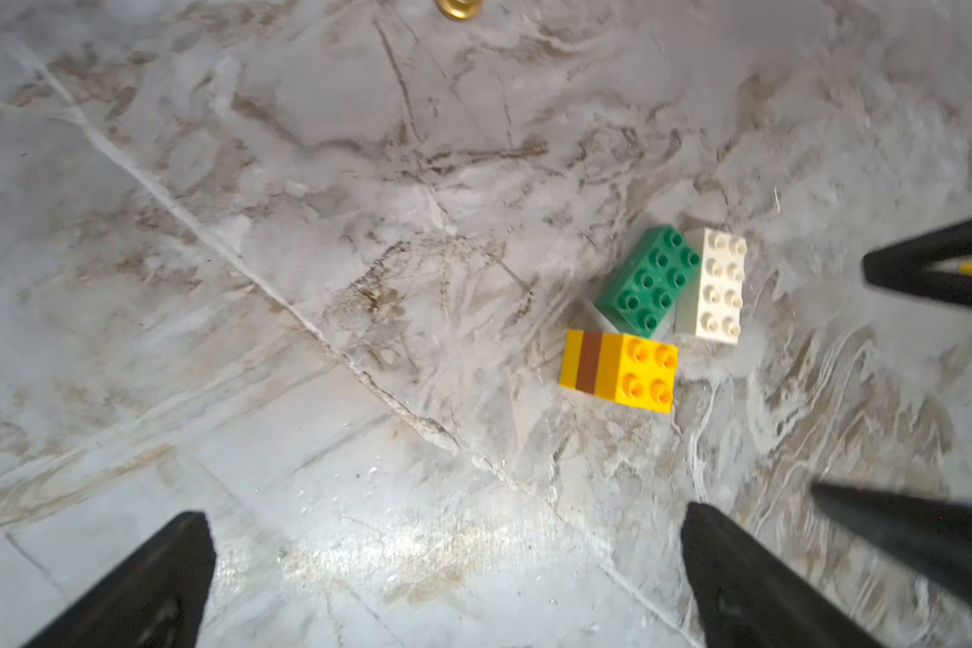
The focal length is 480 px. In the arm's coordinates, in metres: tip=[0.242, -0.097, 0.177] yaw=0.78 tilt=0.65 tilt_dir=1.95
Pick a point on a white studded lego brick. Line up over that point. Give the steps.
White studded lego brick: pixel (712, 300)
Spot straight below the gripper: (358, 401)
Error right in the image ≈ 0.210 m
Error up in the image ≈ 0.052 m
Image right, in the arm's axes = (cos(yaw), sin(yaw)) = (cos(0.78), sin(0.78)) = (0.711, 0.703)
Image up, in the arm's axes = (-sin(yaw), cos(yaw)) = (-0.703, 0.711)
Move = error right * image right + error up * image up = 0.210 * (0.711, 0.703) + 0.052 * (-0.703, 0.711) = (0.113, 0.185) m
New position = tip + move = (0.242, -0.097) + (0.113, 0.185) = (0.355, 0.088) m
Distance to move = sqrt(0.113^2 + 0.185^2) = 0.217 m
Lined up before moving (within 0.02 m)? 0.217 >= 0.02, so no
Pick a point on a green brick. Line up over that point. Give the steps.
Green brick: pixel (660, 267)
Spot straight below the gripper: (358, 401)
Error right in the image ≈ 0.173 m
Error up in the image ≈ 0.070 m
Image right, in the arm's axes = (cos(yaw), sin(yaw)) = (cos(0.78), sin(0.78)) = (0.711, 0.703)
Image up, in the arm's axes = (-sin(yaw), cos(yaw)) = (-0.703, 0.711)
Move = error right * image right + error up * image up = 0.173 * (0.711, 0.703) + 0.070 * (-0.703, 0.711) = (0.074, 0.171) m
New position = tip + move = (0.242, -0.097) + (0.074, 0.171) = (0.316, 0.074) m
Distance to move = sqrt(0.074^2 + 0.171^2) = 0.186 m
Lined up before moving (within 0.02 m)? 0.186 >= 0.02, so no
